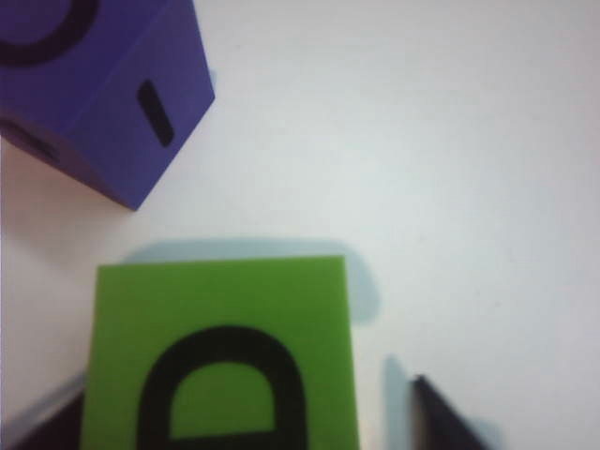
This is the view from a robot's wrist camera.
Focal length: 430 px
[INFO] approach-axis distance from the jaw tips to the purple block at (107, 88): 1.5 in.
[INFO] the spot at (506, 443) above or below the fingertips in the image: Below.
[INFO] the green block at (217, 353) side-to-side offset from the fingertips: 0.3 in left.
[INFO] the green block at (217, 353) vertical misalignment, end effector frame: 0.7 in up.
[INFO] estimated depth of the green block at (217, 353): 3.3 in.
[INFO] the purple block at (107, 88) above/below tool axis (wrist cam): 2.2 in up.
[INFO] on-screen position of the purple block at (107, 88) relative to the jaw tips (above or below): Above.
